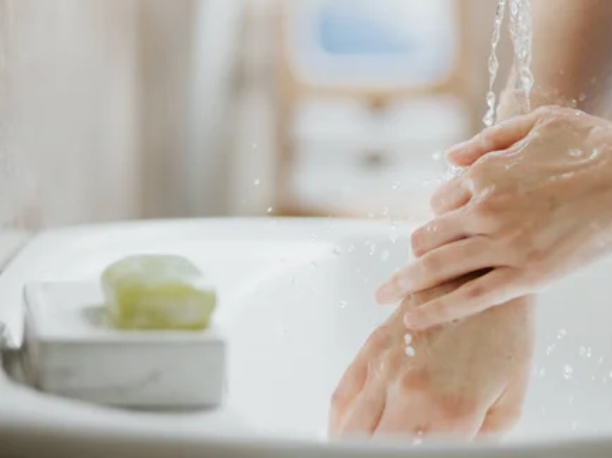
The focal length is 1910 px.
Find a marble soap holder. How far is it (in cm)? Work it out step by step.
Location: (114, 354)
Endpoints: (24, 327), (223, 386)
Size in pixels = √((223 − 24)² + (386 − 327)²) = 208 px
True size ≈ 9.5 cm
Depth = focal length × true size / size in pixels = 1910 × 9.5 / 208 = 87.2 cm
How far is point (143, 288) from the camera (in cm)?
88.9
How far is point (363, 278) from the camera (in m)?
1.173
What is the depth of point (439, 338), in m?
1.050
